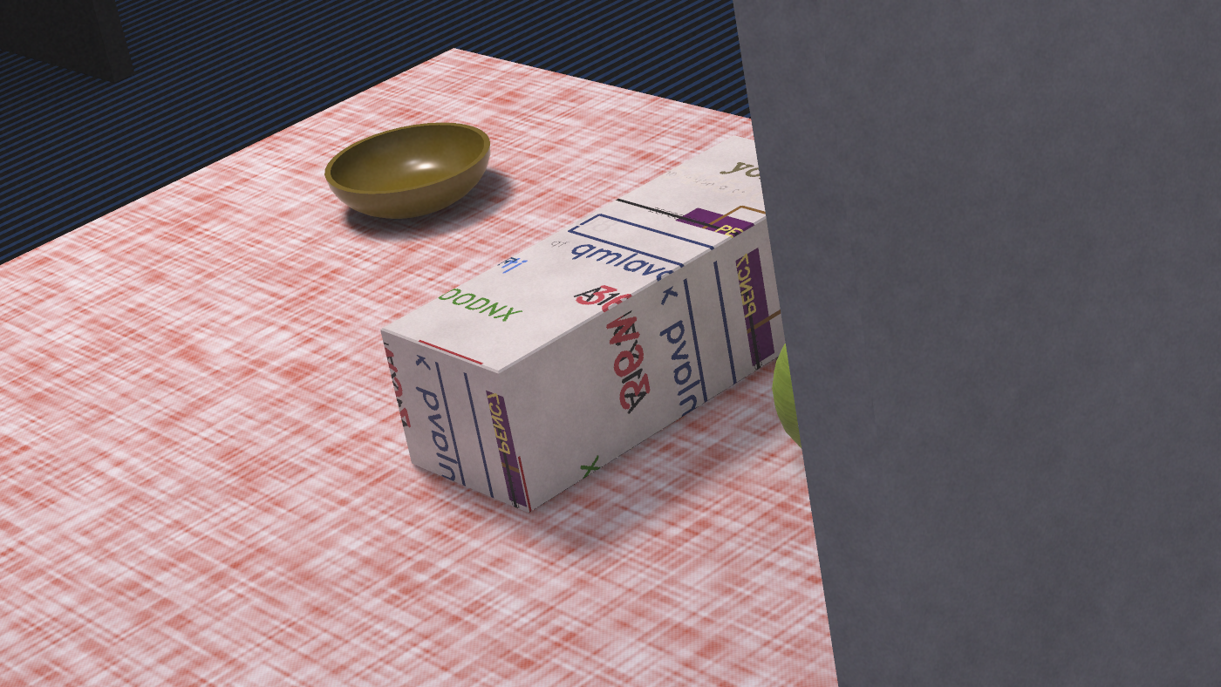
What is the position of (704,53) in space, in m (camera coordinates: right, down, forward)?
(0.138, -0.427, 3.780)

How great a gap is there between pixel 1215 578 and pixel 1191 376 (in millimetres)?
51

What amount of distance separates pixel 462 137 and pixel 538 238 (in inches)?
4.05

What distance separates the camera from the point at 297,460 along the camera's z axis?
106.2 centimetres

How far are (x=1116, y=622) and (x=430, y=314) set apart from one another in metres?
0.526

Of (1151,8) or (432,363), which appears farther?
(432,363)

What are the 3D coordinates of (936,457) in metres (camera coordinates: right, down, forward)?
(0.060, 0.021, 0.470)

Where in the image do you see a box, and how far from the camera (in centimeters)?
[593, 334], 99.3 centimeters

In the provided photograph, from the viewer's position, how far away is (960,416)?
47.3 cm

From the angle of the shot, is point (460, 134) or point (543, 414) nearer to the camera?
point (543, 414)

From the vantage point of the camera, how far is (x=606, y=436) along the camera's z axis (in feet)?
3.318

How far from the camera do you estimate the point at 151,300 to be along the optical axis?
122.8cm

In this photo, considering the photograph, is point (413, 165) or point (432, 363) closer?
point (432, 363)

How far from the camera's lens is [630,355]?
3.312 feet

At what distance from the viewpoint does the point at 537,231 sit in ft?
4.016

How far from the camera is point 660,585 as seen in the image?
3.056ft

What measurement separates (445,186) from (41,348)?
20.5cm

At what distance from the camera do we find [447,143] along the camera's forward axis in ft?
4.266
